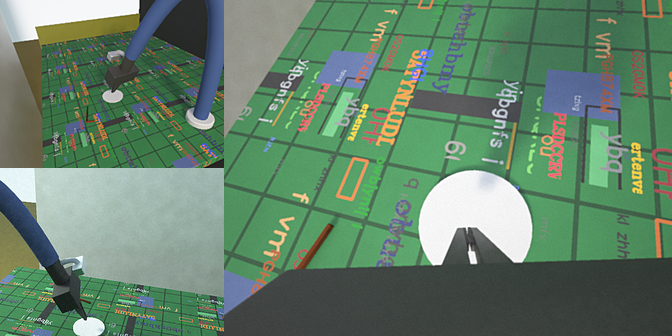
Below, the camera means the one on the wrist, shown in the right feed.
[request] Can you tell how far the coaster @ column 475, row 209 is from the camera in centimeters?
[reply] 18.4
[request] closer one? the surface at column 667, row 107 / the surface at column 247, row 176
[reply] surface at column 667, row 107
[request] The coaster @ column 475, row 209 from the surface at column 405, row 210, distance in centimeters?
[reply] 6.2
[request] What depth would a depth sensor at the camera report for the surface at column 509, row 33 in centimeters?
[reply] 25.6
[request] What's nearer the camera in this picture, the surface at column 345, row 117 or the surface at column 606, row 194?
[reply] surface at column 606, row 194
